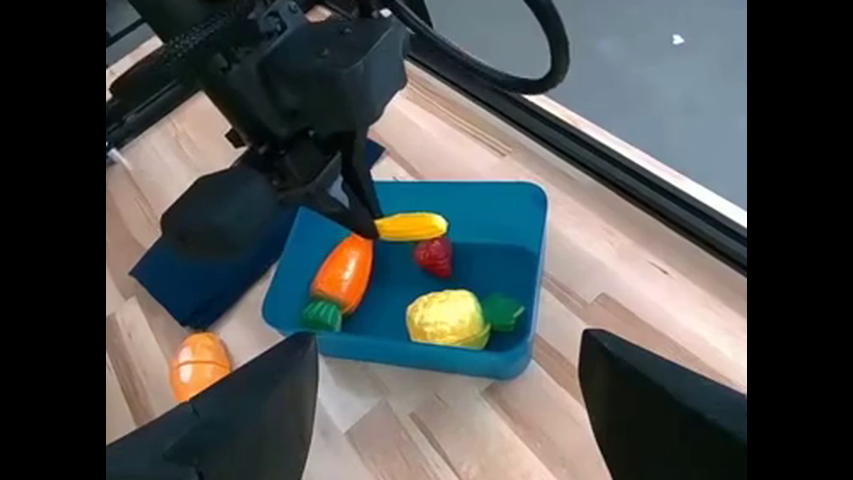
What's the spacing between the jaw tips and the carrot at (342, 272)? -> 315 mm
